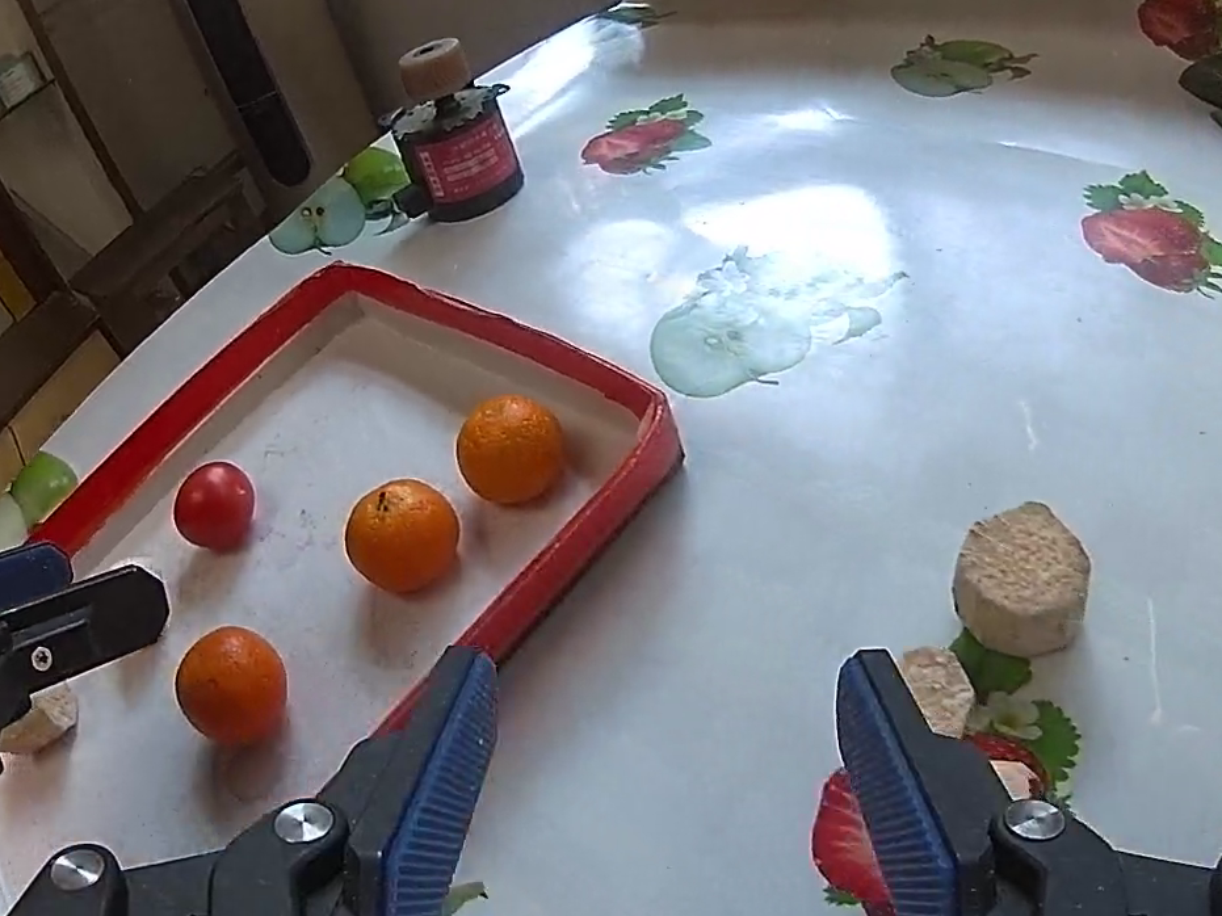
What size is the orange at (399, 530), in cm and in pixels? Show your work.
True size ≈ 3.3 cm
Opposite edges: (375, 490), (431, 583)
Size in the image = √((431 − 375)² + (583 − 490)²) = 109 px
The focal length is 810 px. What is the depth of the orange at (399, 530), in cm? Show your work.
Depth = focal length × true size ÷ size in the image = 810 × 3.3 ÷ 109 = 24.5 cm
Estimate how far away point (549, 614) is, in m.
0.23
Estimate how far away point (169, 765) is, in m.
0.22
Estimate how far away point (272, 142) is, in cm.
172.2
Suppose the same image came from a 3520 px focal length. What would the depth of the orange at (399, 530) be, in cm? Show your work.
Depth = focal length × true size ÷ size in the image = 3520 × 3.3 ÷ 109 = 106.6 cm
